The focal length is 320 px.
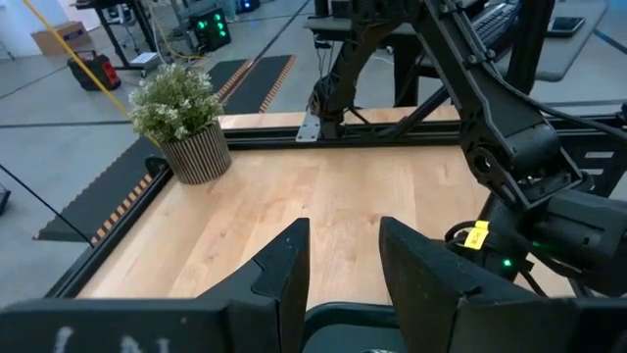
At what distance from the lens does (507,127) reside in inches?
11.56

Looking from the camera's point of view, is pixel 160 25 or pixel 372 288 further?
pixel 160 25

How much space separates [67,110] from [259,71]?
88.24 inches

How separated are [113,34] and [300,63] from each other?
98.29 inches

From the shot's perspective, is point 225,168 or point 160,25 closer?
point 225,168

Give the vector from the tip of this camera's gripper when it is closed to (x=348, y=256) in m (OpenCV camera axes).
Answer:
(0.039, 0.099, 0.380)

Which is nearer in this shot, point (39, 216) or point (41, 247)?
point (41, 247)

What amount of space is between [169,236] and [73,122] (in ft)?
11.656

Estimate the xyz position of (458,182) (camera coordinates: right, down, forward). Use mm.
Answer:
(261, 6, 579)

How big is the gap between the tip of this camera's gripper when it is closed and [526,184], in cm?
26.1

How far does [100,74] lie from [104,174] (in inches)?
77.48

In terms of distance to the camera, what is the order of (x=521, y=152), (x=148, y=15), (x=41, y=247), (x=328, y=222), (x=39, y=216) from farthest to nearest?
(x=148, y=15)
(x=39, y=216)
(x=41, y=247)
(x=328, y=222)
(x=521, y=152)

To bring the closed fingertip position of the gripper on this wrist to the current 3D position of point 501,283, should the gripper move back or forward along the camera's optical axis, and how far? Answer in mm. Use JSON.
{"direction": "back", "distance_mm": 48}

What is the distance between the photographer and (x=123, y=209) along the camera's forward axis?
2.002 meters

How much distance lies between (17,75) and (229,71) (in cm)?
373.2

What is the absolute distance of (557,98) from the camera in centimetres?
231.4

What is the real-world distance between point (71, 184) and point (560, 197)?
9.520 ft

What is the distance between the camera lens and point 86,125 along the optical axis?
3158mm

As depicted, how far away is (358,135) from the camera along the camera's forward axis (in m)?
0.713

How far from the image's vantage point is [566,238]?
26.5 centimetres

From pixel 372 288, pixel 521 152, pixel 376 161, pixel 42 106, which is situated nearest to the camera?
pixel 521 152

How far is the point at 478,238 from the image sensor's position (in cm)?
32.5

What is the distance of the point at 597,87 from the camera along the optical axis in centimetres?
235.0

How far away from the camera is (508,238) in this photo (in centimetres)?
31.0

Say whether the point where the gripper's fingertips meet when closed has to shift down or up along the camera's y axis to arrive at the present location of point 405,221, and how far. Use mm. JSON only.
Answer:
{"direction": "down", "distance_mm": 50}

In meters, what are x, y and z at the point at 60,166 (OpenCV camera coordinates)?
(-2.100, -0.109, 2.576)

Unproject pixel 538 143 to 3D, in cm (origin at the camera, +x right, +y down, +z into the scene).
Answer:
(20.5, -3.3, 29.0)
